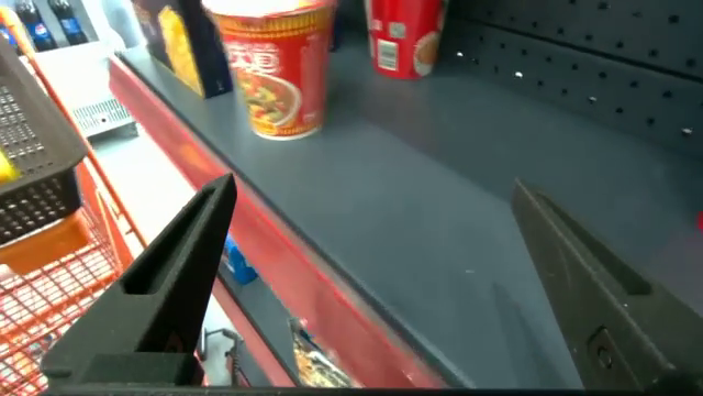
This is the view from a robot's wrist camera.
am i right that the point at <54, 185> is further from camera than the point at <679, 132>
Answer:
Yes
Find the depth of the point at <534, 47>.
Answer:
14.1 inches
I want to know how far the point at <201, 254> is from the camera.
Answer:
3.8 inches
Estimate the real-world distance between the point at <312, 150> and the point at <543, 24>.
Answer:
10.0 inches
